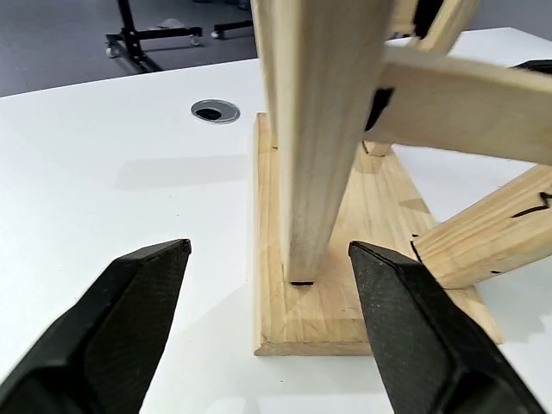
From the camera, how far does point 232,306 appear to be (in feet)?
0.532

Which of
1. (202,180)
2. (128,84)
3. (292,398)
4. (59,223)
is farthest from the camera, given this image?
(128,84)

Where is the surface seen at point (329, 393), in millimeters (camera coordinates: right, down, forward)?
(29, 89, 139)

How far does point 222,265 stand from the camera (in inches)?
7.16

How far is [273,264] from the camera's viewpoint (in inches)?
6.18

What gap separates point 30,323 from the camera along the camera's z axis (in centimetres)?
14.6

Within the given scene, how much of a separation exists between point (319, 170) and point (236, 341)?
11.7 centimetres

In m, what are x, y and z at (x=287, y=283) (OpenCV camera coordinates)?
(0.007, 0.033, 0.150)

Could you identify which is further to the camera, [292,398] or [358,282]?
[292,398]

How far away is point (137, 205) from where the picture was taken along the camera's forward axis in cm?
21.2

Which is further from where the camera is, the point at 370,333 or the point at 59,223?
the point at 59,223

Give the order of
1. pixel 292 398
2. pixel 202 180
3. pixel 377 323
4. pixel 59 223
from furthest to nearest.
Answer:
pixel 202 180, pixel 59 223, pixel 292 398, pixel 377 323

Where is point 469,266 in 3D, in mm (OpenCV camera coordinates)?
(105, 22, 143)

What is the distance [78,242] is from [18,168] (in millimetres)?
111

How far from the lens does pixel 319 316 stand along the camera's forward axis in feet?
0.456

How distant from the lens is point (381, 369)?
0.075 meters

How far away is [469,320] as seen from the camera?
5.6 centimetres

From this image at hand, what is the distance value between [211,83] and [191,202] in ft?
0.777

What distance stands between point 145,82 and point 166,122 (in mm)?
103

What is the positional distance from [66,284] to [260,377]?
5.24 inches

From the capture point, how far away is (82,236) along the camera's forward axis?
0.620 feet

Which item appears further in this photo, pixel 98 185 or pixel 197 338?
pixel 98 185

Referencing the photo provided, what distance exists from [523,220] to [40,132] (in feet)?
1.258
